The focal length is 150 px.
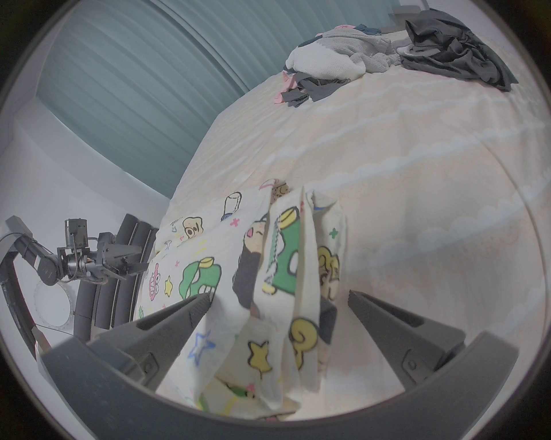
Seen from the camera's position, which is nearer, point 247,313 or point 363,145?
point 247,313

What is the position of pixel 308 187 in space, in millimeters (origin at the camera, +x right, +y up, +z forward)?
(35, 34, 150)

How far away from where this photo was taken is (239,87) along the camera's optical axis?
948 millimetres

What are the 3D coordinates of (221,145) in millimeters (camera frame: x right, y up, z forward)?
(-168, 233, 421)

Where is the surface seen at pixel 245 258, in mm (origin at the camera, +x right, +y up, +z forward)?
(-18, -23, 88)

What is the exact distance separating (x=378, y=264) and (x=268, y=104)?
50.3cm

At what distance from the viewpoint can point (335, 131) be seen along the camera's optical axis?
16.5cm

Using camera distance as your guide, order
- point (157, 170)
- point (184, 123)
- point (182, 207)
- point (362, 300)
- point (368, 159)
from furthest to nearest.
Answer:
1. point (157, 170)
2. point (184, 123)
3. point (182, 207)
4. point (368, 159)
5. point (362, 300)

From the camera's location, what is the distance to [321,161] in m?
0.154

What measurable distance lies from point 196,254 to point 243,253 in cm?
5.8

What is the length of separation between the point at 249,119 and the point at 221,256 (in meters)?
0.451

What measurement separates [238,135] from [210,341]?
441 mm

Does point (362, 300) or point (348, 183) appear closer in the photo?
point (362, 300)

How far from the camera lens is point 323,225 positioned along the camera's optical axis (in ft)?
0.337

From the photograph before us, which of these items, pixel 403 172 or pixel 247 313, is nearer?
pixel 247 313

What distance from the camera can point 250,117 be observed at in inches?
16.08

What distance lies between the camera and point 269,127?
28.4 cm

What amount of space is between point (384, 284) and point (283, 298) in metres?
0.065

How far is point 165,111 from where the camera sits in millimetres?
974

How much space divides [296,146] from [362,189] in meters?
0.114

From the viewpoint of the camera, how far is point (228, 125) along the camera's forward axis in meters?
0.543

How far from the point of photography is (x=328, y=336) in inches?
2.94

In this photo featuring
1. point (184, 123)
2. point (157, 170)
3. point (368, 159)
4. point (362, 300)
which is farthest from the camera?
point (157, 170)
